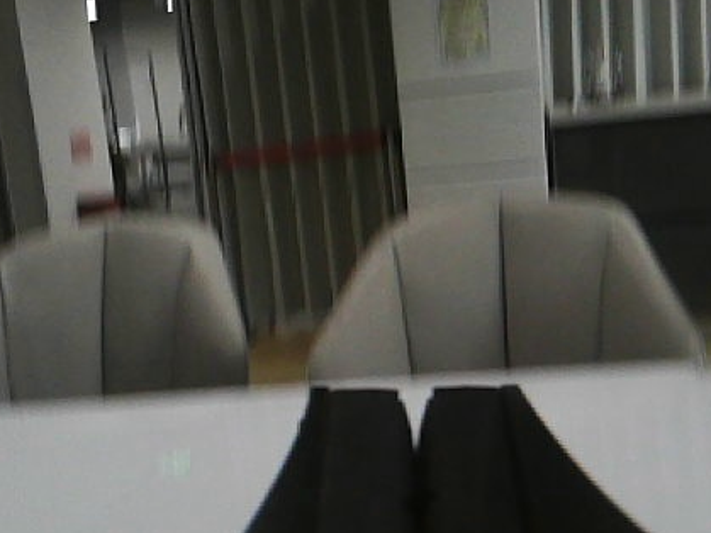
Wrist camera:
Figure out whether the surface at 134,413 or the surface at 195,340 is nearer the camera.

the surface at 134,413

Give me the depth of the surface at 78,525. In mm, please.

about 686 mm

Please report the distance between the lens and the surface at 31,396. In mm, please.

about 1267 mm

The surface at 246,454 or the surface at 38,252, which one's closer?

the surface at 246,454

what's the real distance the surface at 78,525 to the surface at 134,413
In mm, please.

about 252 mm

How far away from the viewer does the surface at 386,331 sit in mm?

about 1066 mm

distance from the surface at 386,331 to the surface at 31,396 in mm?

about 558 mm

